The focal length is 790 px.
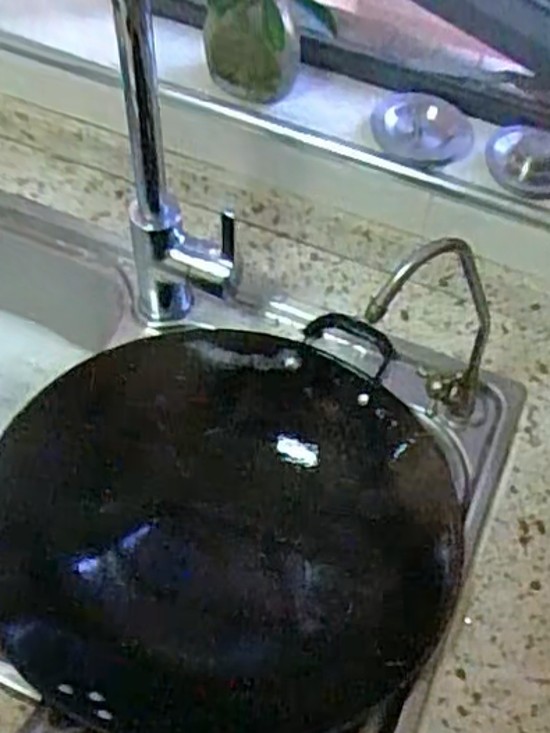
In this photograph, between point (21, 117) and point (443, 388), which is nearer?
point (443, 388)

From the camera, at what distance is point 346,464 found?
608 mm

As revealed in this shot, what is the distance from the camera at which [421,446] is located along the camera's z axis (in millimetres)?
630

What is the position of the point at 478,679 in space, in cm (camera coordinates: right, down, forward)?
(14.3, 22.0, 53.4)

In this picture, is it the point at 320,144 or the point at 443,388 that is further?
the point at 320,144

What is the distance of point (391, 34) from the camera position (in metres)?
0.836

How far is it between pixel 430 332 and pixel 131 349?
10.51 inches

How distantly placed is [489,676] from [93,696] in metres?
0.271

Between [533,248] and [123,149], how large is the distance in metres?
0.394

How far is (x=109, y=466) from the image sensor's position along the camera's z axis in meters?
0.599

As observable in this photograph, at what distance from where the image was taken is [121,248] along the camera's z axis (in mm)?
761

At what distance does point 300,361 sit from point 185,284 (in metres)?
0.117

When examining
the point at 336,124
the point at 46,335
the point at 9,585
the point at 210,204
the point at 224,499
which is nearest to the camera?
the point at 9,585

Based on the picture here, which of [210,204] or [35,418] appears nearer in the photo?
[35,418]

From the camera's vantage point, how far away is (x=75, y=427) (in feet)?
2.036

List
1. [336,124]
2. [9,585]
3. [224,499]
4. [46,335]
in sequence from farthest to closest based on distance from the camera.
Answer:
[46,335], [336,124], [224,499], [9,585]

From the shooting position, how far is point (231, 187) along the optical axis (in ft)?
2.534

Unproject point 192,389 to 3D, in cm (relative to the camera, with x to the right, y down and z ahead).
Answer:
(-6.8, 2.0, 66.7)

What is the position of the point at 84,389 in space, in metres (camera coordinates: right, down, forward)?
(-0.152, 0.020, 0.646)

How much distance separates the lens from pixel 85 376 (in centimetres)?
65.3

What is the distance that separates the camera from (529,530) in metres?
0.608

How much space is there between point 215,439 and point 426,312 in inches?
9.61

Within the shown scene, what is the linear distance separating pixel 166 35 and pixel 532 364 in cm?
48.4
